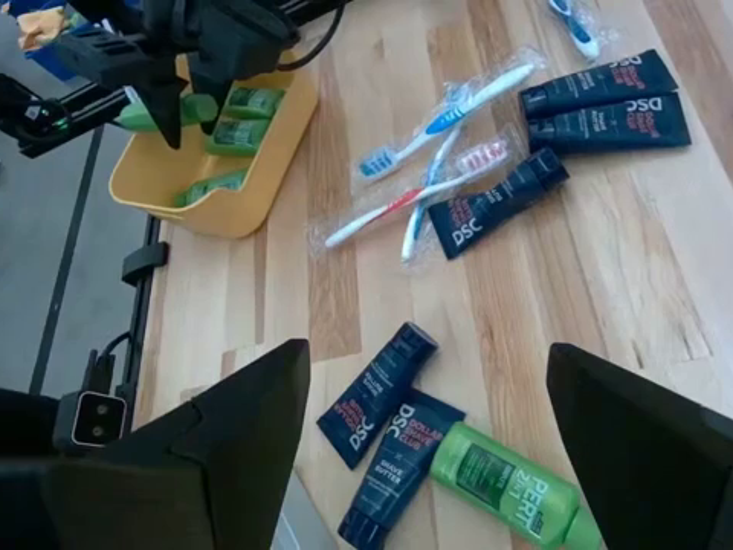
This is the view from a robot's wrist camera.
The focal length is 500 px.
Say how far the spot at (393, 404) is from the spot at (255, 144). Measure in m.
0.288 metres
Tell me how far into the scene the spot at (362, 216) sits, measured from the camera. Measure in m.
0.404 metres
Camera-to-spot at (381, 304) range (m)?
0.381 metres
